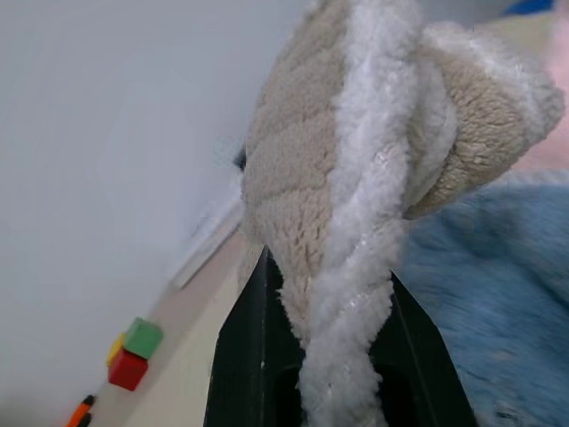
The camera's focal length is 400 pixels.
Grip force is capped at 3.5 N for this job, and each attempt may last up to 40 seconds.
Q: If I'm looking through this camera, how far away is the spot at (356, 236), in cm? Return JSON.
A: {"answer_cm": 6.0}
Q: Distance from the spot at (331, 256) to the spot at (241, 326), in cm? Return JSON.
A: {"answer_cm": 1.9}
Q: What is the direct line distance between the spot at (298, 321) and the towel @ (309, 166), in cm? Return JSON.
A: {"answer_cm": 2.6}
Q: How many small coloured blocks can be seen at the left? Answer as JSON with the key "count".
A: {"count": 3}
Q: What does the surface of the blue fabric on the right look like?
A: It looks soft and fuzzy.
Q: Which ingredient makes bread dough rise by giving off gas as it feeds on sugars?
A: Yeast
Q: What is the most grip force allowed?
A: 3.5 N
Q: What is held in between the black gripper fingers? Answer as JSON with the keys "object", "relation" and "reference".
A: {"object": "beige cloth with a fluffy white edge", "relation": "in between", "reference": "black gripper fingers"}
